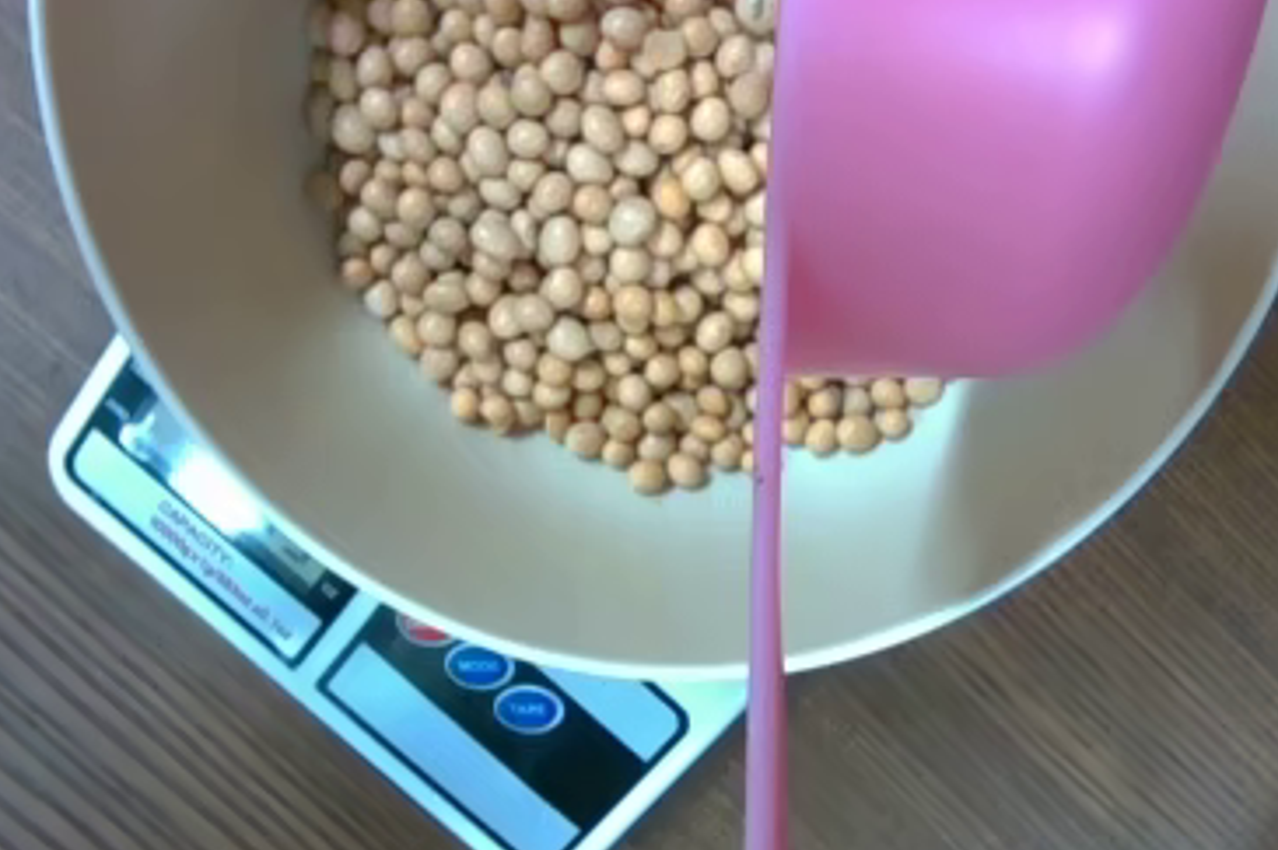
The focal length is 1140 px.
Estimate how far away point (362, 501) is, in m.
0.170
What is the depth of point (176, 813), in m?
0.277
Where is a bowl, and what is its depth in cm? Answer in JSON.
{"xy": [488, 533], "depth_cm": 18.1}
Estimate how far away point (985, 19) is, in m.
0.101
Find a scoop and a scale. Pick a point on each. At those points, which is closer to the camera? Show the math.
Scoop: pixel (1010, 75), depth ~ 10.2 cm
Scale: pixel (537, 750), depth ~ 25.0 cm
Comparison: 10.2 < 25.0
Closer to the camera: scoop
